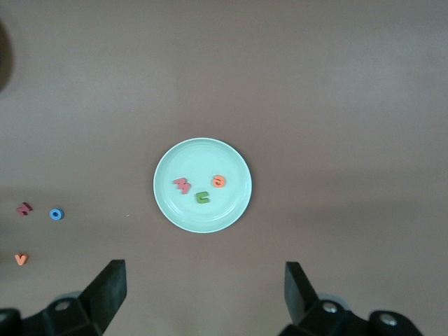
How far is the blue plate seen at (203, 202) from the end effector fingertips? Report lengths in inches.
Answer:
16.2
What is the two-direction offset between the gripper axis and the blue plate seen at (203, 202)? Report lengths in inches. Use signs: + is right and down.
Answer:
-1.3, 2.3
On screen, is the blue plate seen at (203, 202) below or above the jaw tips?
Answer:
above
